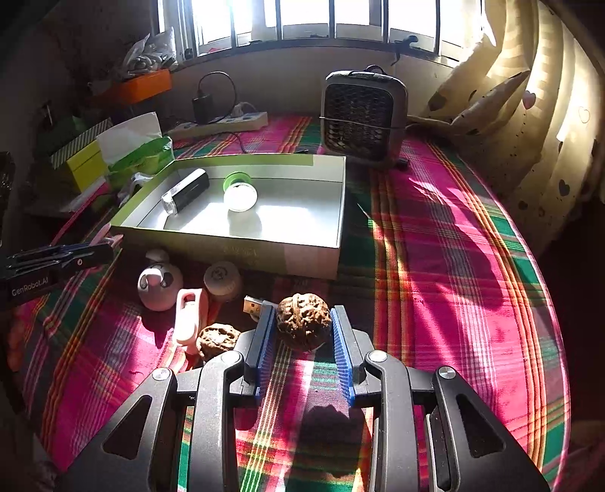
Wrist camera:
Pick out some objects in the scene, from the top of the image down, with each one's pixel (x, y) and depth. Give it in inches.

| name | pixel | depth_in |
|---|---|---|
| white power strip | [248, 122] | 17.0 |
| white round cap | [239, 196] | 8.9 |
| shallow cardboard box | [294, 226] | 8.6 |
| white round cap | [222, 280] | 6.3 |
| white panda figurine | [159, 285] | 6.2 |
| USB connector | [252, 305] | 5.8 |
| pink plastic clip | [192, 309] | 5.6 |

